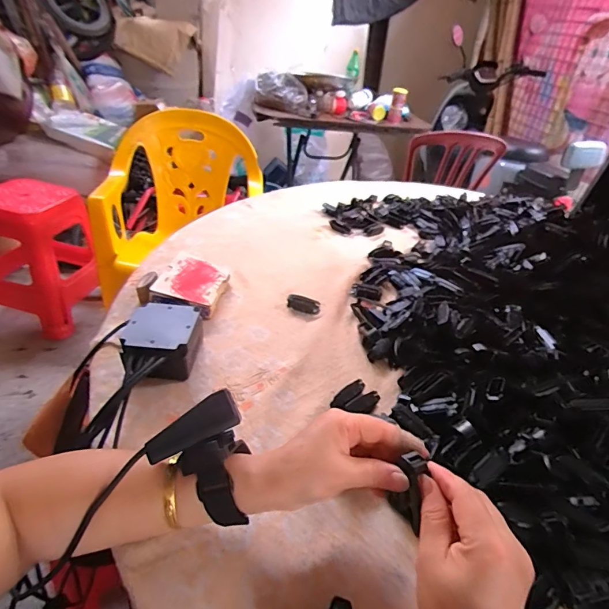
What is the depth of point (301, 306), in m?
0.605
